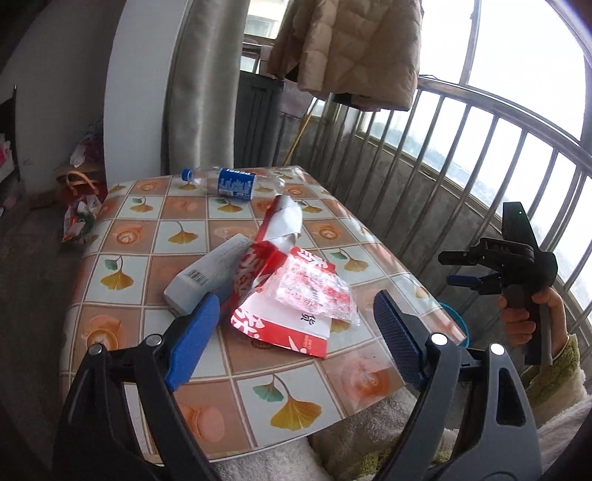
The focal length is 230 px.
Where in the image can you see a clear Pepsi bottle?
(233,183)

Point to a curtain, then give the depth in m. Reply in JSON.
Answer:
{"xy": [204, 85], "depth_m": 0.714}

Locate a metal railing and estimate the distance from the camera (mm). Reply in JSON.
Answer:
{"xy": [481, 155], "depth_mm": 663}

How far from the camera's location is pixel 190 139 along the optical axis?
80.5 centimetres

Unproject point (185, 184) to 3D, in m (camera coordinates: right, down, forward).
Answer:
(-0.284, -0.136, 0.520)

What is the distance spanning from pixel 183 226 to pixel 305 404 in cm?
35.0

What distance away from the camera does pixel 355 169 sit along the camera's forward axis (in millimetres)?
1484

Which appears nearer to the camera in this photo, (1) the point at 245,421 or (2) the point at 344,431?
(1) the point at 245,421

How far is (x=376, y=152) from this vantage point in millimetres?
1274

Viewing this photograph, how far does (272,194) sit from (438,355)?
54.4 centimetres

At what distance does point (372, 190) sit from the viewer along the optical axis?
1.361 meters

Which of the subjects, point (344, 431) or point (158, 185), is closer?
point (344, 431)

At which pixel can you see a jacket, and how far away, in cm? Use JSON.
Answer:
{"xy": [352, 48], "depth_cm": 69.6}

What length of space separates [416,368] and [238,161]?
1.121 meters

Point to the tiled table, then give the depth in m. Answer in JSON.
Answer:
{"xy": [148, 237], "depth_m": 0.336}

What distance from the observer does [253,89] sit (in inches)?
33.64

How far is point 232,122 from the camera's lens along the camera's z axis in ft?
2.870

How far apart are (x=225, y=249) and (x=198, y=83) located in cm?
78.0

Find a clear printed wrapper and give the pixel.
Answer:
(315, 292)

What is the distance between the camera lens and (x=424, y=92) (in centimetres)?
87.0

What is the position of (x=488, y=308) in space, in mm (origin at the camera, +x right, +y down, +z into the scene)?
(848, 311, 712)

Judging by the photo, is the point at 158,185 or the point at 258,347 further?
the point at 158,185

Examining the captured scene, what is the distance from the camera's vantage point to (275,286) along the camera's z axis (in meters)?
0.277
